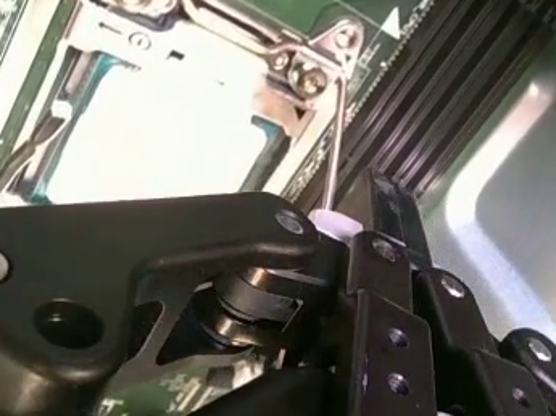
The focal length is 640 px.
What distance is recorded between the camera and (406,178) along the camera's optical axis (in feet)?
0.633

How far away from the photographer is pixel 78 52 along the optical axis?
140 millimetres

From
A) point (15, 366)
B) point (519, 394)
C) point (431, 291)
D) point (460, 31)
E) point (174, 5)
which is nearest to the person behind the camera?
point (15, 366)

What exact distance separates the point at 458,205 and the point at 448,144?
22 mm

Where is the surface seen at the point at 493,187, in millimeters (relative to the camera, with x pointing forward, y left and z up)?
(194, -68, 6)

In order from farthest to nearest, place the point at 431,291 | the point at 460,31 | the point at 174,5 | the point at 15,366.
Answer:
the point at 460,31
the point at 174,5
the point at 431,291
the point at 15,366

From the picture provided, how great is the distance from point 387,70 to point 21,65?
8.7cm

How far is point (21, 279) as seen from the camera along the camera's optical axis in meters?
0.073

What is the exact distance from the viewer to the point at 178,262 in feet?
0.292

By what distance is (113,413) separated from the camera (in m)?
0.222

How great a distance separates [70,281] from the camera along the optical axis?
76mm

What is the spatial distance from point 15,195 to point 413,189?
0.364 feet

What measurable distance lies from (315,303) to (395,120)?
8.6 centimetres

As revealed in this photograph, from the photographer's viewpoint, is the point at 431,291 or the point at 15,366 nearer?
the point at 15,366

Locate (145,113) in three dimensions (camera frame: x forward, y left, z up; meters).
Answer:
(0.149, 0.029, 0.021)

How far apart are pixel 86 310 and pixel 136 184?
3.50 inches

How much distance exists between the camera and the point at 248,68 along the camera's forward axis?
0.493ft

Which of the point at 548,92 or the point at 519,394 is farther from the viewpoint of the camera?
the point at 548,92

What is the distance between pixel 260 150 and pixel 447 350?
0.269 ft

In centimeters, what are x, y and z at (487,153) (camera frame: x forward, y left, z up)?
(19.5, -6.6, 1.7)

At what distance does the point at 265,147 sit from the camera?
0.540 ft

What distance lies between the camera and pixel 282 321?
0.108 meters

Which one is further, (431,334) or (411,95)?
(411,95)
